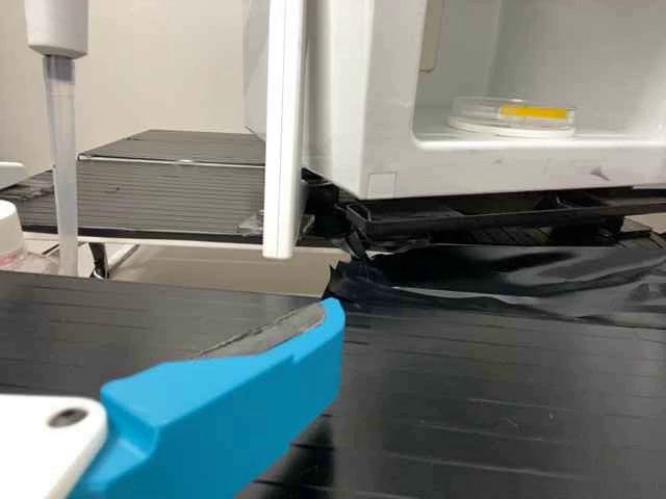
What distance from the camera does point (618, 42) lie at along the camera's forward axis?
0.434 metres

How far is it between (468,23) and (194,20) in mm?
584

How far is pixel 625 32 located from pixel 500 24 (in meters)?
0.172

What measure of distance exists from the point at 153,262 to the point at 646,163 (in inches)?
16.30

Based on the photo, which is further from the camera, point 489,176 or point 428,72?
point 428,72

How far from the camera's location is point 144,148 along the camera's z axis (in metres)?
0.705

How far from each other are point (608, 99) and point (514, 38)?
0.154m

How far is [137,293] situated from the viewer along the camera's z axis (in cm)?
25.2

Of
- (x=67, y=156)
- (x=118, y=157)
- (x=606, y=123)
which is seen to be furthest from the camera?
(x=118, y=157)

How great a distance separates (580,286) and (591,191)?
0.101m

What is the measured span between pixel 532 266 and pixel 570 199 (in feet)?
0.264

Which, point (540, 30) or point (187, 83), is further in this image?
point (187, 83)

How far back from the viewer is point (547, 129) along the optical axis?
349 millimetres

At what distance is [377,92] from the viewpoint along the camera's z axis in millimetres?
280

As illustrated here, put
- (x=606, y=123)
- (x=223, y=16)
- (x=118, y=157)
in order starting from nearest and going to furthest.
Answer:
(x=606, y=123)
(x=118, y=157)
(x=223, y=16)

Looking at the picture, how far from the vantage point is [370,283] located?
29.1 cm

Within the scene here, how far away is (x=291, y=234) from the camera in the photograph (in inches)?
12.55

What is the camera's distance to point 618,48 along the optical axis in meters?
0.435

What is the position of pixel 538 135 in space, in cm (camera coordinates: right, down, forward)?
(15.2, -8.4, 34.9)

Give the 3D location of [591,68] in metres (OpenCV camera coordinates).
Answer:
(0.254, -0.177, 0.462)

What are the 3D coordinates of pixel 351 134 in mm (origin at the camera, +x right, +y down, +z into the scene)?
(12, -73, 301)

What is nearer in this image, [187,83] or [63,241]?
[63,241]

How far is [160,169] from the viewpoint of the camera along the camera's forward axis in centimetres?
59.2
